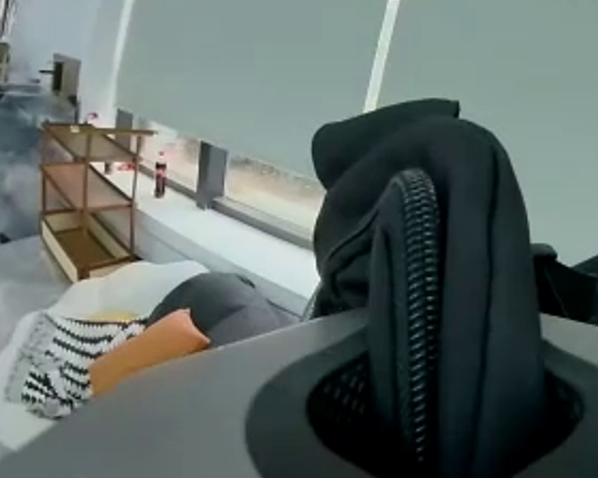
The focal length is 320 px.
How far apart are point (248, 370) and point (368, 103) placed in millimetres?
1130

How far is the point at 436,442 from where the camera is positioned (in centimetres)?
8.0

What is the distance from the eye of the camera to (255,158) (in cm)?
142.2

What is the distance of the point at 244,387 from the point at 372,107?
1131mm

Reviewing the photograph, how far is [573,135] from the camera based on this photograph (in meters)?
0.714

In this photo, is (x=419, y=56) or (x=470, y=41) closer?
(x=470, y=41)

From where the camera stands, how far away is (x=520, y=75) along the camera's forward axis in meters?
0.747

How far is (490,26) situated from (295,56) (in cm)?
76.0

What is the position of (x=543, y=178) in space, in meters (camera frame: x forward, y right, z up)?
(0.815, 0.763, 0.158)

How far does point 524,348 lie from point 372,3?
1.237m

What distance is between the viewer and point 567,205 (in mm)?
800

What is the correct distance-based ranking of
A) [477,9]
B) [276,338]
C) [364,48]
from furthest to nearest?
[364,48], [477,9], [276,338]

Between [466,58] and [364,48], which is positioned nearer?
[466,58]

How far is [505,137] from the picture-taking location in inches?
33.15

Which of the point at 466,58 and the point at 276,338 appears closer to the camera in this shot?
the point at 276,338

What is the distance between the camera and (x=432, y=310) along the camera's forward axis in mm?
80

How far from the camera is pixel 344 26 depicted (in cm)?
102.3

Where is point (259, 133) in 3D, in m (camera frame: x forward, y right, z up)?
(1.372, -0.182, 0.434)

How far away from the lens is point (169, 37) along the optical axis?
155.9 cm

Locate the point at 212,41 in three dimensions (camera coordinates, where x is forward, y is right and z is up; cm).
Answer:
(139.6, -46.6, 87.9)

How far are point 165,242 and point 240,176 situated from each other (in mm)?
513

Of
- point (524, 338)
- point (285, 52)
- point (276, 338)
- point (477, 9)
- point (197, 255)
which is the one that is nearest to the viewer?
point (524, 338)

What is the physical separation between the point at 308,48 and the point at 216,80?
51.3cm
